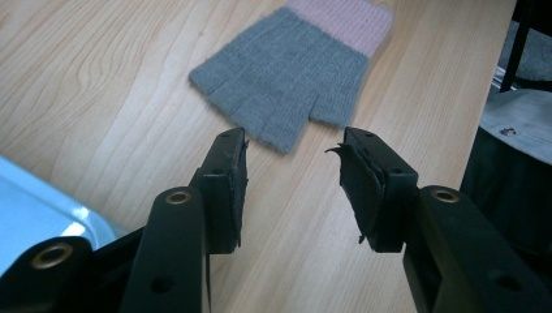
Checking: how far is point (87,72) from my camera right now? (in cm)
20
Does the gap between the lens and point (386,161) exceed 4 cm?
Yes.
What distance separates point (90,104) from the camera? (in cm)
19
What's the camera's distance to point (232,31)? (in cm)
23
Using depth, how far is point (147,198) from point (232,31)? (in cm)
14
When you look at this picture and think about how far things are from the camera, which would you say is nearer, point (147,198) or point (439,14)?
point (147,198)
